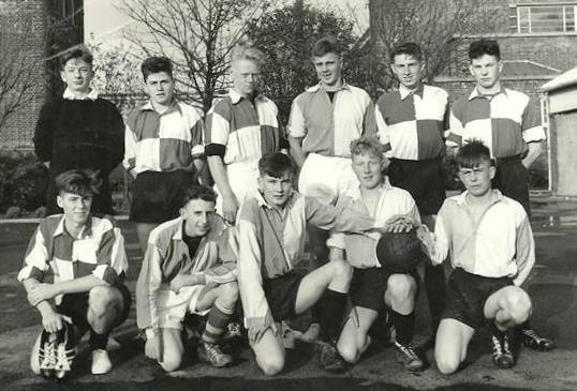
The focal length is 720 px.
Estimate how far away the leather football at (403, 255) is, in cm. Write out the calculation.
Edge pixels: (376, 252), (424, 252)
Real span ≈ 31.0 cm
Apparent span = 424 − 376 = 48 px
Depth = focal length × real span ÷ apparent span = 720 × 31.0 ÷ 48 = 465.0 cm
